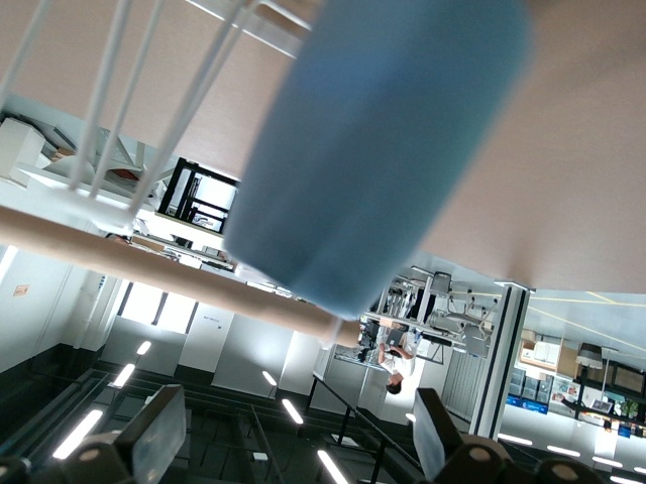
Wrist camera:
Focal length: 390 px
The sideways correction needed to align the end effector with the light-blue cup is 2.6 centimetres right.
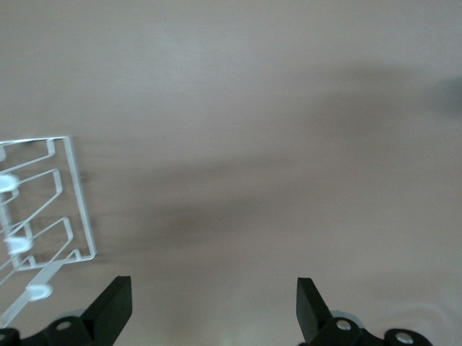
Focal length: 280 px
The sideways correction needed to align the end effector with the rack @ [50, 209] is 31.2 centimetres left.
